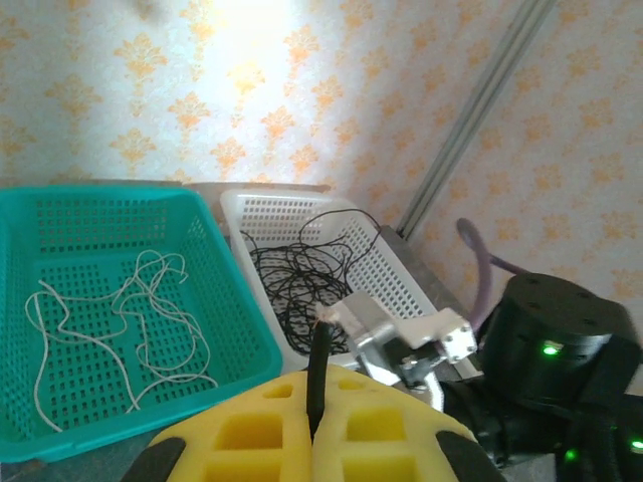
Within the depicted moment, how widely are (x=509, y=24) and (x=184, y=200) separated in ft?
2.168

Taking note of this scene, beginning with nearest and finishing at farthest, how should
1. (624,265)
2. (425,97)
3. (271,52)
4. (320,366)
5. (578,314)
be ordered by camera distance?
1. (320,366)
2. (578,314)
3. (271,52)
4. (624,265)
5. (425,97)

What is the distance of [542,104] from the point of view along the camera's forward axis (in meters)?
0.713

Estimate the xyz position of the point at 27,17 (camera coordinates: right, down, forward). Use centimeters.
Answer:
(-30.6, -23.8, 41.6)

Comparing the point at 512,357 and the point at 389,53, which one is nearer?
the point at 512,357

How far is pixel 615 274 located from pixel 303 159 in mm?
554

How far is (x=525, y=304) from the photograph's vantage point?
21.4 cm

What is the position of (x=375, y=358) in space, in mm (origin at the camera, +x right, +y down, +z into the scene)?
(28, 56, 190)

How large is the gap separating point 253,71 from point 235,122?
0.080 m

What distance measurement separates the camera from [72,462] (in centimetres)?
38.2

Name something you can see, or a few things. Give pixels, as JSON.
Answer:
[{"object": "black strand", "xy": [315, 377]}, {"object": "black cables", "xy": [296, 280]}, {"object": "white cables", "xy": [151, 301]}]

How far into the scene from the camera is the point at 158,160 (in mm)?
589

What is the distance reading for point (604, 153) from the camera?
0.638 meters

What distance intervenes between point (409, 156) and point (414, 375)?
70.8cm

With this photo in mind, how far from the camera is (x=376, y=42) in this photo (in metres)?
0.623

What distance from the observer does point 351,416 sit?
0.070 metres

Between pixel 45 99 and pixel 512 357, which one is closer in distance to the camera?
pixel 512 357

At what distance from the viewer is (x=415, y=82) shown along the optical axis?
71.2cm
